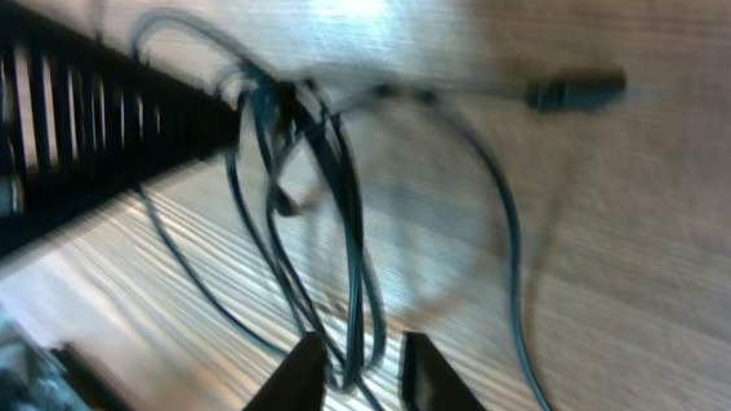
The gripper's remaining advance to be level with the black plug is 6.5 centimetres.
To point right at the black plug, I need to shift 6.7 centimetres to the right and 4.7 centimetres up.
